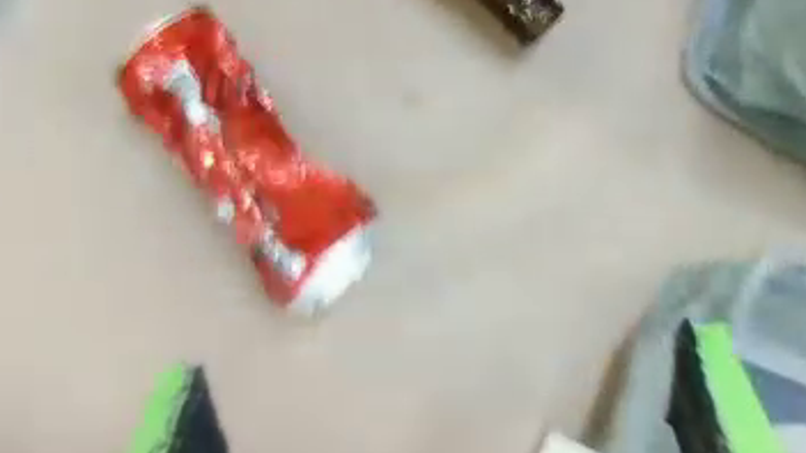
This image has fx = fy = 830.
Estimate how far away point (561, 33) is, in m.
0.377
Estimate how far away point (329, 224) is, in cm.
31.1
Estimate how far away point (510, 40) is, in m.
0.375
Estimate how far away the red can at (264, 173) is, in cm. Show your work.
Physical size ≈ 12.8 cm
Edge pixels: (153, 26), (348, 284)
Apparent size = √((348 - 153)² + (284 - 26)²) = 323 px
Distance = focal length · physical size / apparent size = 830 · 12.8 / 323 = 32.9 cm
